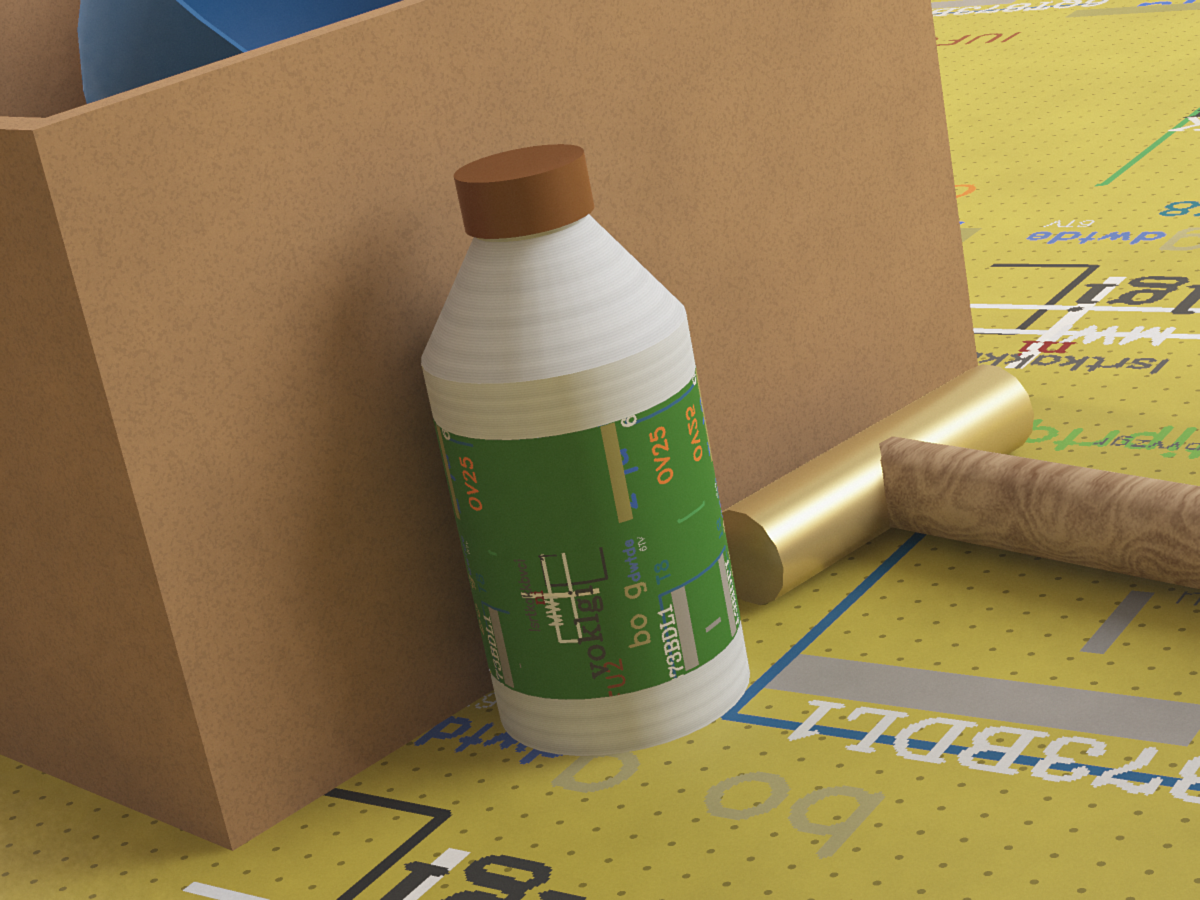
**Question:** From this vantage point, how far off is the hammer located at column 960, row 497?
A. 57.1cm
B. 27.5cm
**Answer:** A

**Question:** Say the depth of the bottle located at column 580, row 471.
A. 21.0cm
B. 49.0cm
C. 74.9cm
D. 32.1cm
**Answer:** B

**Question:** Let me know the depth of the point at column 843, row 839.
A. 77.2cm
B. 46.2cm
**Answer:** B

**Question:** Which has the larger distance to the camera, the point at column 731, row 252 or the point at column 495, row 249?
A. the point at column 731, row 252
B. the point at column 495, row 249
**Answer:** A

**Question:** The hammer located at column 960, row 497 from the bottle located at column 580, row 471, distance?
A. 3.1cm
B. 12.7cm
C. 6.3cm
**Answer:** B

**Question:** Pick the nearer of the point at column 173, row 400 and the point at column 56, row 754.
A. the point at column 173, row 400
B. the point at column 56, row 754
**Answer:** A

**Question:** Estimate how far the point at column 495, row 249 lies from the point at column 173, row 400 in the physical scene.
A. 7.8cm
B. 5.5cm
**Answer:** A

